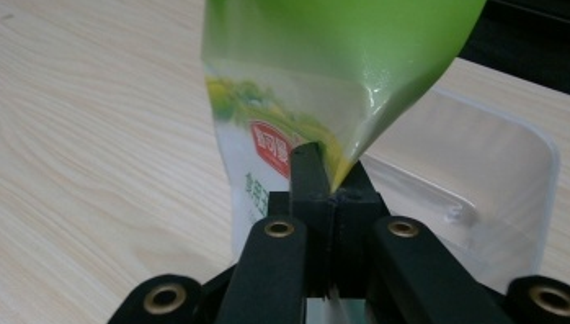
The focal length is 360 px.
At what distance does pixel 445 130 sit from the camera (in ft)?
0.87

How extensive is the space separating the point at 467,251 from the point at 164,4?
465mm

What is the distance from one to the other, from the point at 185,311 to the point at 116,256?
25.8cm

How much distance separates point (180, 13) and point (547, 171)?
1.440ft

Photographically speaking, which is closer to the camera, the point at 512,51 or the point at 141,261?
the point at 141,261

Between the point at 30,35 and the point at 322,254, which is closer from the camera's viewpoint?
the point at 322,254

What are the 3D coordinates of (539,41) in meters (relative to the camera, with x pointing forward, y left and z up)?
(1.299, -0.957, 0.451)

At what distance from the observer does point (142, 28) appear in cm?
44.9

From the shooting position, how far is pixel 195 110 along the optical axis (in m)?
0.37

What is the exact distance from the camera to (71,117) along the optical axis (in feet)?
1.20

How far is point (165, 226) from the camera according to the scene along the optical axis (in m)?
0.29

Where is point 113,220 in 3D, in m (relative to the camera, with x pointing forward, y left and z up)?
(0.299, 0.143, -0.048)

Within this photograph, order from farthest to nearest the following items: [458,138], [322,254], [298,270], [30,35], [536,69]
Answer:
1. [536,69]
2. [30,35]
3. [458,138]
4. [322,254]
5. [298,270]

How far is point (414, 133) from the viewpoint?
28.5 centimetres

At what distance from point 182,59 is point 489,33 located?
1.35 meters

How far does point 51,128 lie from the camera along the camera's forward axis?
1.172ft

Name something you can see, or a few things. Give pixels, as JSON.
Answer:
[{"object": "clear tray", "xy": [498, 175]}, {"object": "bag", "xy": [335, 59]}]

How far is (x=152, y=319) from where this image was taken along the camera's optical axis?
0.06m
